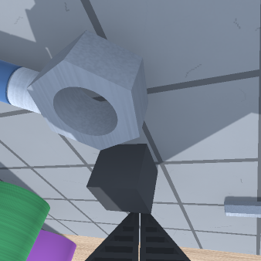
the nut at (99,75) z-depth - 7.0 centimeters.
the cube at (124,178) z-depth - 11.1 centimeters.
point (216,195) z-depth - 14.8 centimeters.
point (191,169) z-depth - 13.2 centimeters.
point (165,84) z-depth - 9.1 centimeters.
point (211,140) z-depth - 10.9 centimeters.
